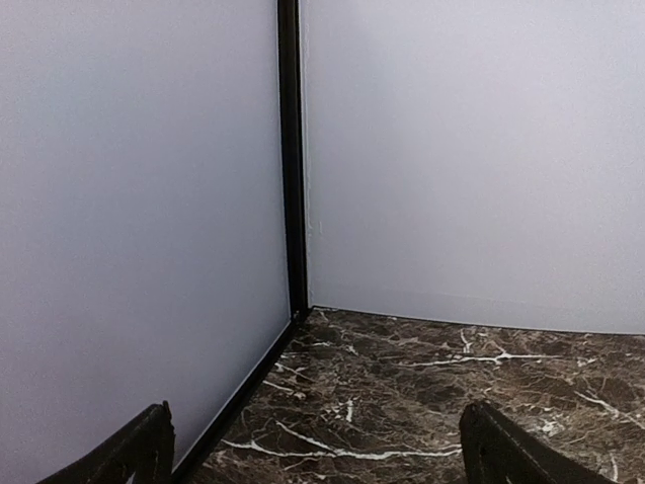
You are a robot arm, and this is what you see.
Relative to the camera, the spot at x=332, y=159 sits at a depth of 60 cm.
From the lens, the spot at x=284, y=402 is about 42 cm away.
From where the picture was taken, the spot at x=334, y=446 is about 35 cm away.
